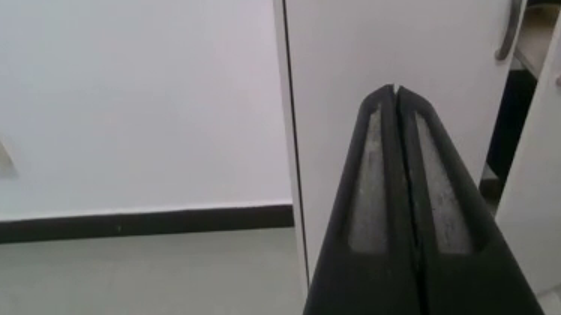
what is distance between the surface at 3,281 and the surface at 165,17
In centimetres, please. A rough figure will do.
77 cm
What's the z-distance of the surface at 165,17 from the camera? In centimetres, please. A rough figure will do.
88 cm
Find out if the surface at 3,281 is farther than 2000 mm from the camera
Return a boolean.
false
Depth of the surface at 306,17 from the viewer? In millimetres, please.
520 mm
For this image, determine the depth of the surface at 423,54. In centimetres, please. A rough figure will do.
56 cm
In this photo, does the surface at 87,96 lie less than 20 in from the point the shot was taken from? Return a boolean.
false
